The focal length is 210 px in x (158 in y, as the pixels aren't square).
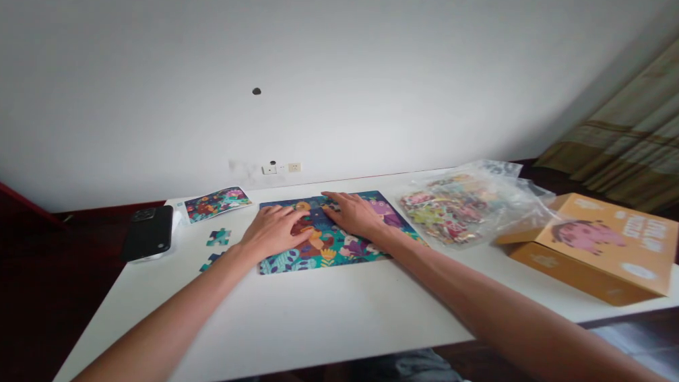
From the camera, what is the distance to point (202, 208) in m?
0.47

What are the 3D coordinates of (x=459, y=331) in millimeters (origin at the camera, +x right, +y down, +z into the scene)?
(147, 237, 309)

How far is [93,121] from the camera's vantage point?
90.6 cm

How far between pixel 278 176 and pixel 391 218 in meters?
1.09

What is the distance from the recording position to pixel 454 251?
0.42 metres

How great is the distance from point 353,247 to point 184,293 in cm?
28.5

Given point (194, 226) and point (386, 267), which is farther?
point (194, 226)

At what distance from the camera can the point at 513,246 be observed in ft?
1.40

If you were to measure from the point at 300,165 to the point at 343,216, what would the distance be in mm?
1054

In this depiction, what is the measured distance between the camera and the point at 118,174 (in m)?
1.10

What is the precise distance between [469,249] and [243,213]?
1.490 ft

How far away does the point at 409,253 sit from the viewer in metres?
0.35

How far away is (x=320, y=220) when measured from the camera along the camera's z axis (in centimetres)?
46.0

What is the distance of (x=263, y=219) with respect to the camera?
37.6 cm

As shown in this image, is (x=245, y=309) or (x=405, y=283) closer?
(x=245, y=309)

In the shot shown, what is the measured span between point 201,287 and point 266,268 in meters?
0.11

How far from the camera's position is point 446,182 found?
0.57m

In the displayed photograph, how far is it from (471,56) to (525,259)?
1416 mm

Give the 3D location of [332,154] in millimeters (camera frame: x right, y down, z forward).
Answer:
(-54, -320, 1404)

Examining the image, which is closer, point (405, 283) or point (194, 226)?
point (405, 283)

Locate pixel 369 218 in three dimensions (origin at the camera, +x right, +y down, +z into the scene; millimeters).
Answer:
(51, 68, 413)

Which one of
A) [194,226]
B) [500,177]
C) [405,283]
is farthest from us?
[500,177]

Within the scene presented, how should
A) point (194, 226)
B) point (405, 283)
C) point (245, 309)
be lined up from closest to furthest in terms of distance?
point (245, 309) < point (405, 283) < point (194, 226)
